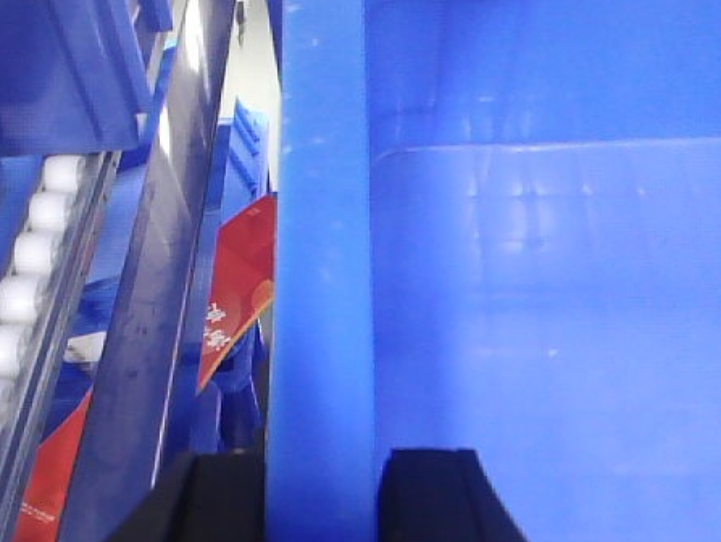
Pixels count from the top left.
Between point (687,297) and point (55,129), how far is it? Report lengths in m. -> The distance is about 0.379 m.
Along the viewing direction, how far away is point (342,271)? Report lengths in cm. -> The camera is 14.2 cm from point (342,271).
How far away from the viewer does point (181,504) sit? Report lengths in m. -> That's 0.098 m.
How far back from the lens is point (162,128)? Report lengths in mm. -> Somewhere near 524 mm.
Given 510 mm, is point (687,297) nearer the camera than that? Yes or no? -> yes
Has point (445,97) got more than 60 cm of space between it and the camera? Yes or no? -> no
